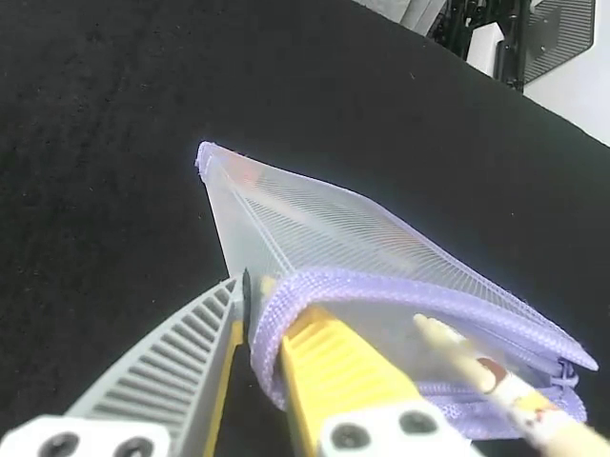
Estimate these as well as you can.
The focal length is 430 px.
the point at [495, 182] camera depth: 36.6cm.
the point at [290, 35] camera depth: 33.6cm.
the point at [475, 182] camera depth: 36.0cm.
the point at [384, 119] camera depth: 34.6cm.
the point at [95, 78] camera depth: 28.5cm.
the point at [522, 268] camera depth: 35.5cm.
